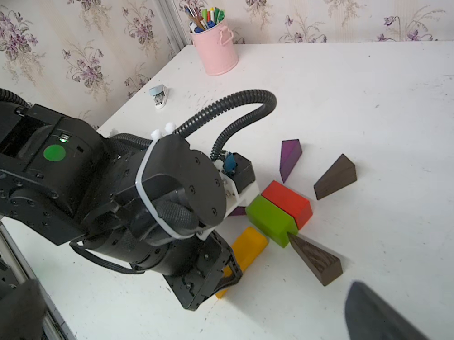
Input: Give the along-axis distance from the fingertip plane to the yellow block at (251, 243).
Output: It's 22.7 centimeters.
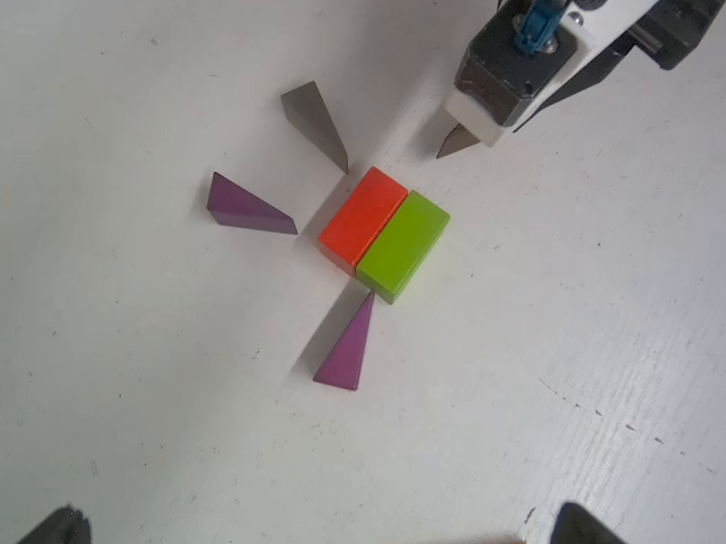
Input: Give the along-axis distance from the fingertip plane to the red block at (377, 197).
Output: It's 22.5 centimeters.
